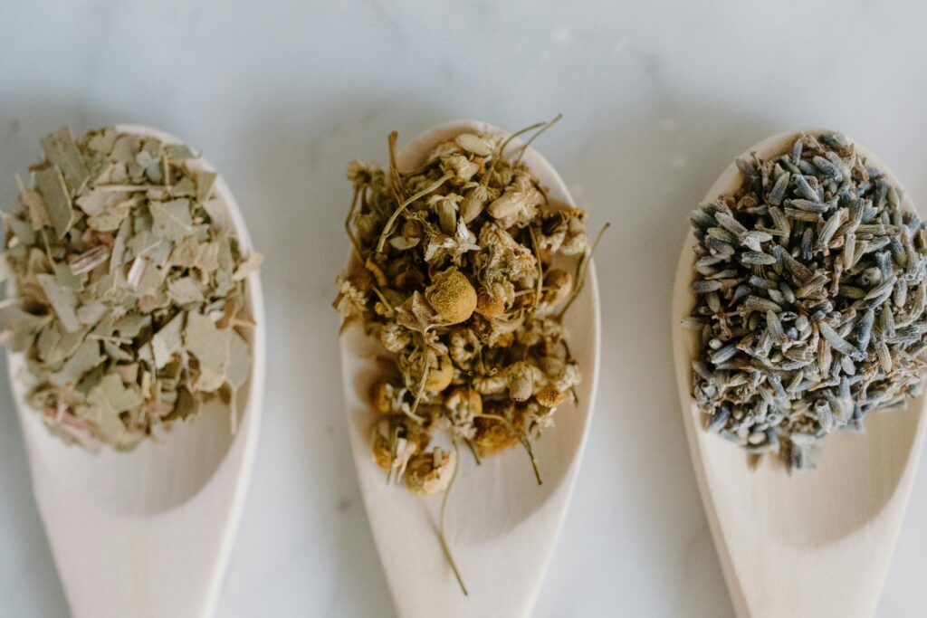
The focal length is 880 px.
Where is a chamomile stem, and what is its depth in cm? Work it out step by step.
Location: (441, 523)
Edges: (454, 441), (463, 594)
Size in the image = sqrt((463 - 454)^2 + (594 - 441)^2) = 153 px
Real size: about 3.1 cm
Distance from the camera = focal length * real size / size in the image = 880 * 3.1 / 153 = 17.8 cm
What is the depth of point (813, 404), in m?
0.17
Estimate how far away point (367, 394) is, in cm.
17.6
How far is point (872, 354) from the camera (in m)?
0.16
